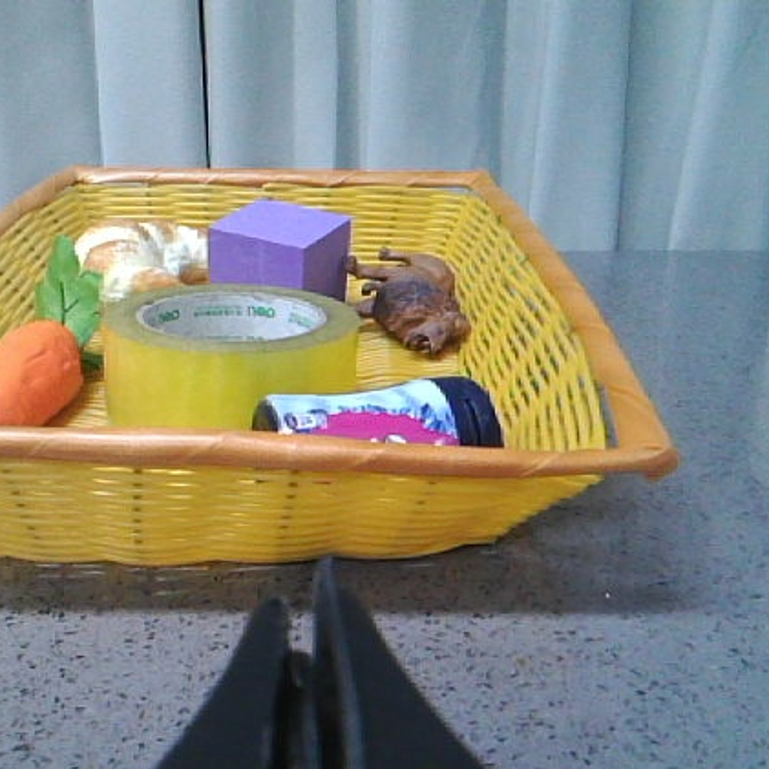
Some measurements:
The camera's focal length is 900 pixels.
How far in front of the tool tip does the purple foam block @ (278, 247) sit along the tool axis, ignoring sideways offset? Answer in a sentence. Moving straight along its axis, the tool tip reaches the level of the purple foam block @ (278, 247) after 368 millimetres.
Distance of the pink label @ (382, 422) from the gripper fingertips? Answer in a sentence. Right now, the pink label @ (382, 422) is 184 millimetres from the gripper tips.
Side offset from my fingertips to the purple foam block @ (278, 247)? Answer in a sentence. The lateral move that lines the hand up with the purple foam block @ (278, 247) is 13 millimetres left.
